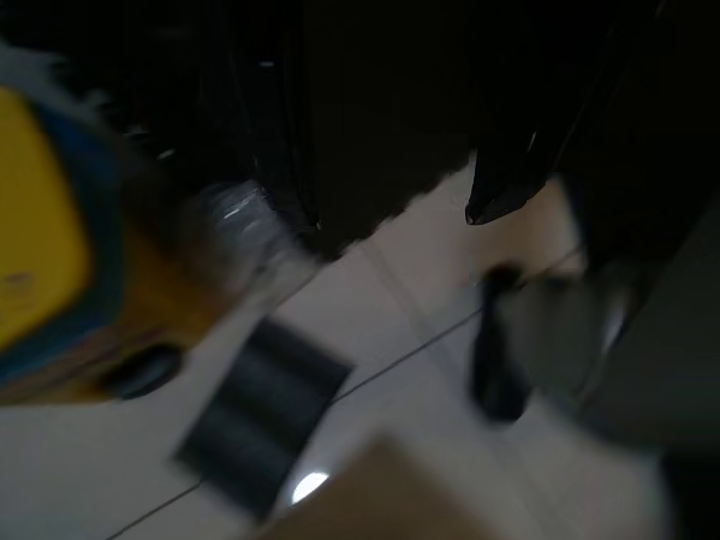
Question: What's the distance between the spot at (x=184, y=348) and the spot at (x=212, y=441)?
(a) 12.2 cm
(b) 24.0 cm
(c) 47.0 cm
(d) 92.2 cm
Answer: (a) 12.2 cm

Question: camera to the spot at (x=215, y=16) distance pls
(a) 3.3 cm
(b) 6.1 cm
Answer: (b) 6.1 cm

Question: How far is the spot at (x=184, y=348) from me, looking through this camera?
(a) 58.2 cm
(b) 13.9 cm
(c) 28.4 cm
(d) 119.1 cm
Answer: (a) 58.2 cm

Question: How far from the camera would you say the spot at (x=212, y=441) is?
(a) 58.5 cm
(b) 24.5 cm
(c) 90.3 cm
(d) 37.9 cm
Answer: (a) 58.5 cm

